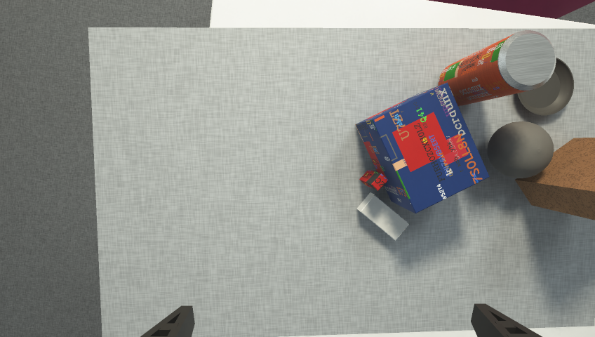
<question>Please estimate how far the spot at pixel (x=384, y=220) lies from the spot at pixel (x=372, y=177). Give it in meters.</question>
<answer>0.061</answer>
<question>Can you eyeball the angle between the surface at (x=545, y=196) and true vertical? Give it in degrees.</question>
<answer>0</answer>
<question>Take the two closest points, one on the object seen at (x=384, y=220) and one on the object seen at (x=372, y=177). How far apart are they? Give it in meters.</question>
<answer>0.011</answer>
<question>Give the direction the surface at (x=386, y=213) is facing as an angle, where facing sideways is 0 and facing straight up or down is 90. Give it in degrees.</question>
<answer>90</answer>
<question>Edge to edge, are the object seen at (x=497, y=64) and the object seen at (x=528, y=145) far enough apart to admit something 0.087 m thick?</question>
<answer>No.</answer>
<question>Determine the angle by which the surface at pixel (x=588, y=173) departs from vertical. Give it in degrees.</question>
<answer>0</answer>
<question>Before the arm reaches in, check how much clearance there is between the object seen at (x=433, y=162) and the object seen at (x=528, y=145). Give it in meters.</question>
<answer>0.036</answer>
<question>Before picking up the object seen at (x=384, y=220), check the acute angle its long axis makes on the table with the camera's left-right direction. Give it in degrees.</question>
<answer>40</answer>
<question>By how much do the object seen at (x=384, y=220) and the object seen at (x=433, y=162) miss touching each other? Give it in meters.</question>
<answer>0.008</answer>
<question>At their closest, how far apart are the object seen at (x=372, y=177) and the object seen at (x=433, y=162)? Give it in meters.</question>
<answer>0.005</answer>
